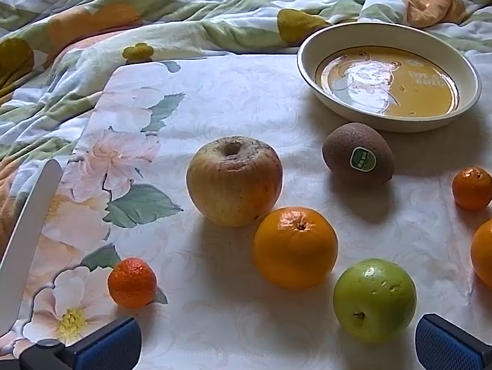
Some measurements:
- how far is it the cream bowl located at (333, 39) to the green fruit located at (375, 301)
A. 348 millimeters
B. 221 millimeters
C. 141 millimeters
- A
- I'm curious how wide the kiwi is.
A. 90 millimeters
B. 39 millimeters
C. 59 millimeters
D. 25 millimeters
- C
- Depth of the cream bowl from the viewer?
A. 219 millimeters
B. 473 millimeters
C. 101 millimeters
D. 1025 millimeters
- B
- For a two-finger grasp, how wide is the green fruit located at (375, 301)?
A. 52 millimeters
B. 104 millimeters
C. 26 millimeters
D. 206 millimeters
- A
